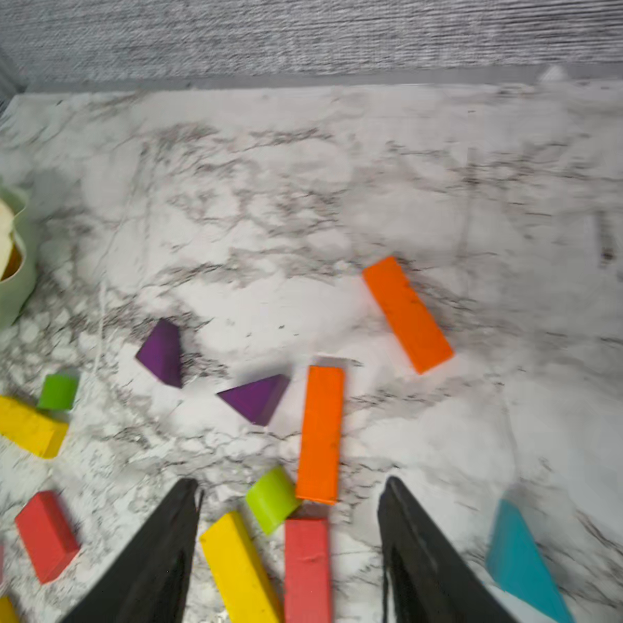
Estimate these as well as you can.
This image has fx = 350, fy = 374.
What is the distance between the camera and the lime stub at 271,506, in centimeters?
About 24.9 centimeters.
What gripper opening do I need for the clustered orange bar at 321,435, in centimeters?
About 3.0 centimeters.
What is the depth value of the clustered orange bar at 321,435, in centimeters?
About 26.0 centimeters.
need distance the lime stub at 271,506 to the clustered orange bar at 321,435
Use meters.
About 0.058 meters.
